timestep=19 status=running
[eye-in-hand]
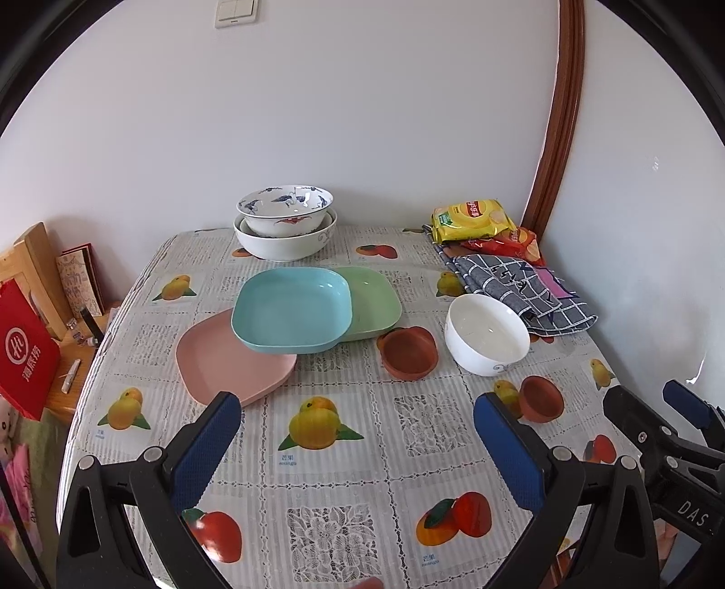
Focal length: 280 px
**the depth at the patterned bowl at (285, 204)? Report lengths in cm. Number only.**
54.4

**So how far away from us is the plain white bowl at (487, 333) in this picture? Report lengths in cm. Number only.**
37.3

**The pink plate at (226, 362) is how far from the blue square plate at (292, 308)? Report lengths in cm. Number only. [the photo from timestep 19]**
11.2

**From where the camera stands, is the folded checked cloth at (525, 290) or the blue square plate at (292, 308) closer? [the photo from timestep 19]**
blue square plate

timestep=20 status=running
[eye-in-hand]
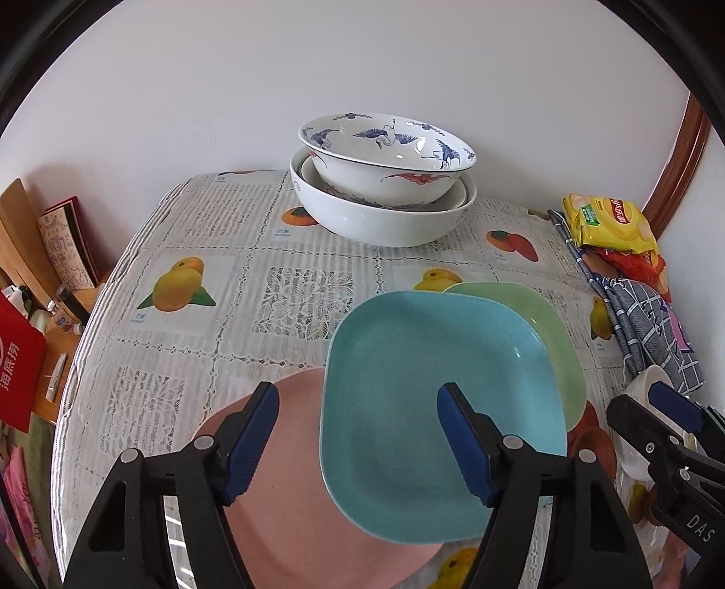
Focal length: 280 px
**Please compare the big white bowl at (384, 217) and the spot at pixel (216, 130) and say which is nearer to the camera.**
big white bowl at (384, 217)

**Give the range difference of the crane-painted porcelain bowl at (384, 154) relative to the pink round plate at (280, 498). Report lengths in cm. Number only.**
17.1

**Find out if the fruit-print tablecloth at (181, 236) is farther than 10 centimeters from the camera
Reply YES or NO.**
YES

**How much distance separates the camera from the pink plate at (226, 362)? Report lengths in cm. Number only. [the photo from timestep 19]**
31.7

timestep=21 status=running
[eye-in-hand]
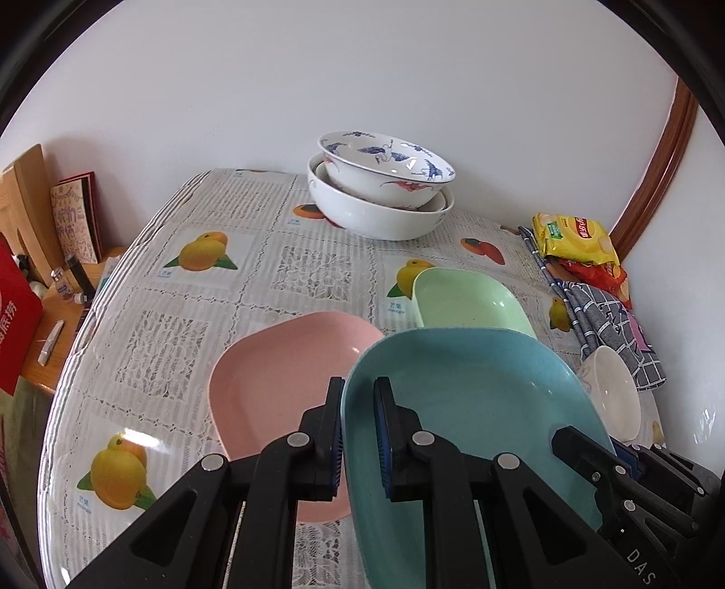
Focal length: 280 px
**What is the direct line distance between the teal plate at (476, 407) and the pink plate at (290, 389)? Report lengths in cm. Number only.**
13.1

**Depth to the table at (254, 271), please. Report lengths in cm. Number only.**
26.9

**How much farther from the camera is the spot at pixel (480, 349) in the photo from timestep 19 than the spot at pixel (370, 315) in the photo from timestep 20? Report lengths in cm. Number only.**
19.5

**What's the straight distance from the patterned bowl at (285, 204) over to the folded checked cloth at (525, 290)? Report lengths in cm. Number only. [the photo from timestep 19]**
51.6

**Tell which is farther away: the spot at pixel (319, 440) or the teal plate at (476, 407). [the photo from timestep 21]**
teal plate at (476, 407)

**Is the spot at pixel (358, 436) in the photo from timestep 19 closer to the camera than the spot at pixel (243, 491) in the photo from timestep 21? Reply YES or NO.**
NO

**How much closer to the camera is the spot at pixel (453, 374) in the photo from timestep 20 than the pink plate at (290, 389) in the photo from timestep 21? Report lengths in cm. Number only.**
3.0

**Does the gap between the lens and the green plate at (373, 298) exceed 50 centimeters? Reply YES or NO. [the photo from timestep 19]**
NO

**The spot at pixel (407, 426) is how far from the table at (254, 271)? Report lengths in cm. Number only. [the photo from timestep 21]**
23.5

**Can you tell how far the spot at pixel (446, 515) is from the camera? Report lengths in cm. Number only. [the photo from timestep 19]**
21.3

